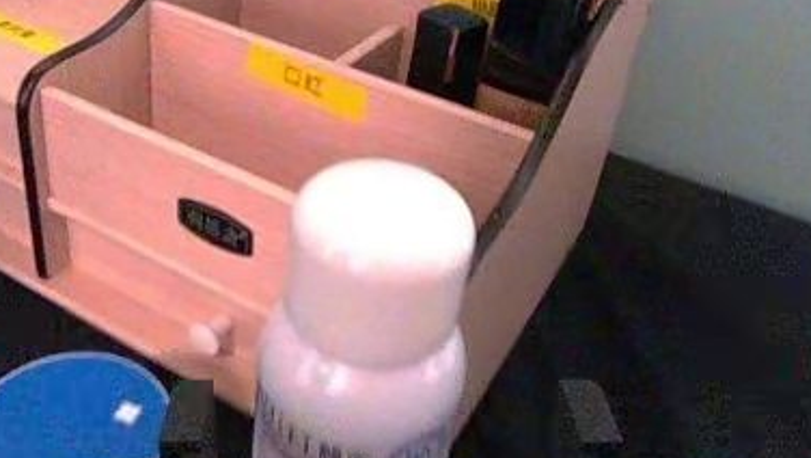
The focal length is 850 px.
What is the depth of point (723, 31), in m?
0.426
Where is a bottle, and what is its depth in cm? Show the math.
Location: (363, 355)
Edges: (257, 376), (463, 390)
Span in pixels = √((463 - 257)² + (390 - 376)²) = 206 px
Real span ≈ 4.2 cm
Distance from the camera = focal length × real span / span in pixels = 850 × 4.2 / 206 = 17.3 cm
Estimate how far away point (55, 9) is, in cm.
36.5
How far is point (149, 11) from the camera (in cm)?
33.0
